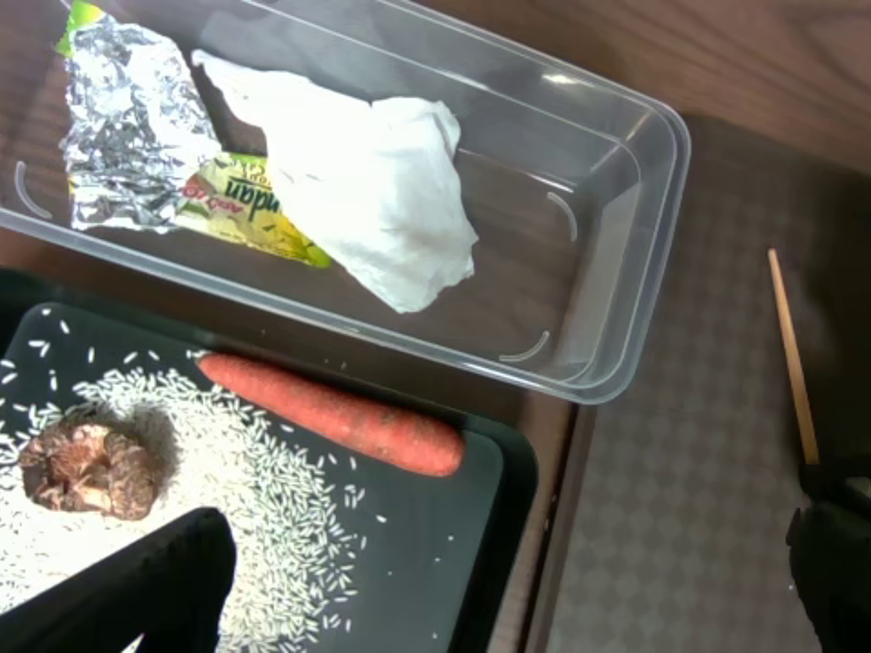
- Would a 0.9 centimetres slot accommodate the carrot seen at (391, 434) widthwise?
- No.
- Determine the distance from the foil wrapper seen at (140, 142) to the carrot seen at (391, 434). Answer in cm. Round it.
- 19 centimetres.
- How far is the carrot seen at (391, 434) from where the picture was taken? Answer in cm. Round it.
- 28 centimetres.
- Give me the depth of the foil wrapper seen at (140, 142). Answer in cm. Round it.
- 28 centimetres.
